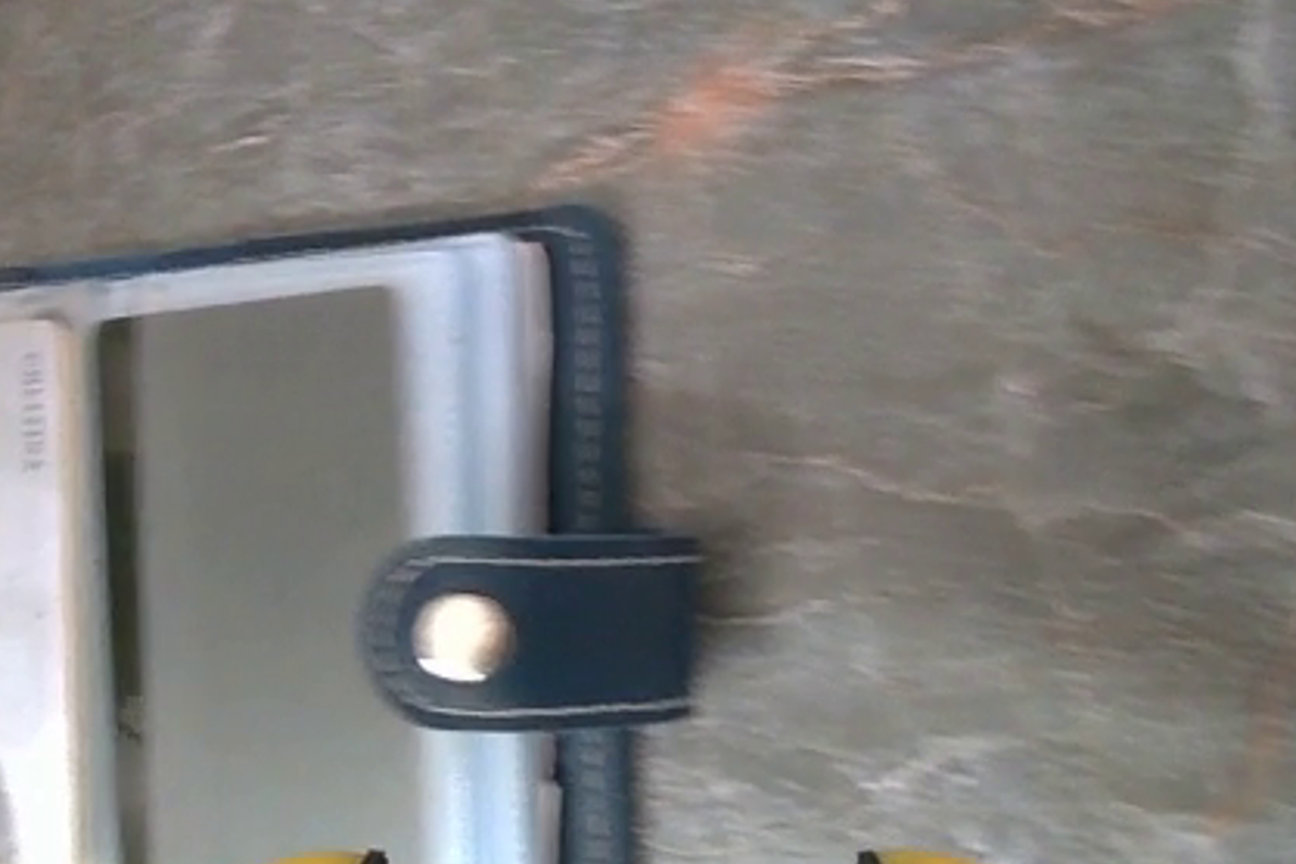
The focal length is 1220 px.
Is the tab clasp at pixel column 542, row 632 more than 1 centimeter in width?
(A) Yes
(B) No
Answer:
A
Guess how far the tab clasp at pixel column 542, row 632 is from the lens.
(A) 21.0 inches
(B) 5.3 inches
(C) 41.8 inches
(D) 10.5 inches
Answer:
B
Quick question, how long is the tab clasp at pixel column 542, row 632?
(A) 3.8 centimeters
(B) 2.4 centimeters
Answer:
A
